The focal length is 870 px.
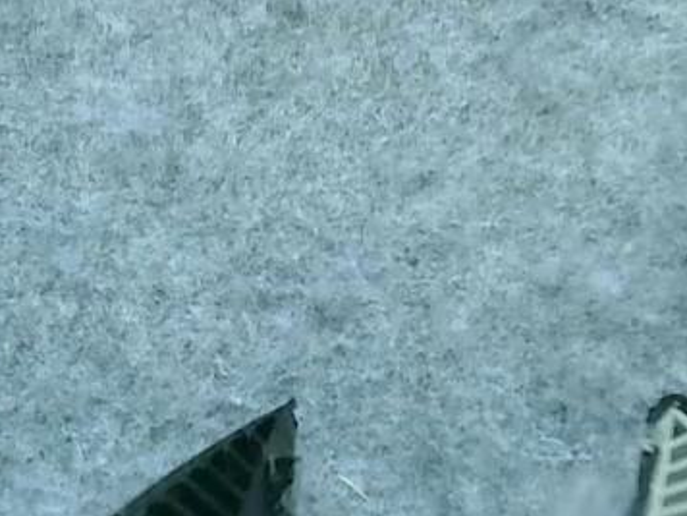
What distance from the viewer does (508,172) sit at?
0.149 meters

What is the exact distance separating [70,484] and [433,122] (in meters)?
0.090

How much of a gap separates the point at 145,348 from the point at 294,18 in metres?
0.066

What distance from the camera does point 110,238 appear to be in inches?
6.31

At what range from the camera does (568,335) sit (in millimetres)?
140

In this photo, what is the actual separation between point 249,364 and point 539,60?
0.072 meters

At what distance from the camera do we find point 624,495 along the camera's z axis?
133mm

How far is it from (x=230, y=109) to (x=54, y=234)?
40 mm

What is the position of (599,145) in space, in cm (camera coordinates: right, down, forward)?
(4.2, -1.8, 14.7)

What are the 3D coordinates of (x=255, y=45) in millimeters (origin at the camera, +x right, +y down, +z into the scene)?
(-16, -39, 164)

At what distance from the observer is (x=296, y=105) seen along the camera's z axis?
159 mm

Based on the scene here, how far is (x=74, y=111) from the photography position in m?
0.168

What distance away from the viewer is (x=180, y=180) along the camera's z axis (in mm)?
160

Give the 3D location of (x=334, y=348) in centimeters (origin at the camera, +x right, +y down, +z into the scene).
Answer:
(-0.1, 1.5, 14.7)

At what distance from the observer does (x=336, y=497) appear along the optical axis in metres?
0.141

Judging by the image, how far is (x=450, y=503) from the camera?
0.138 m

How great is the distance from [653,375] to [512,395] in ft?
0.071

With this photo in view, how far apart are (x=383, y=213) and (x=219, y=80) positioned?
4.1cm
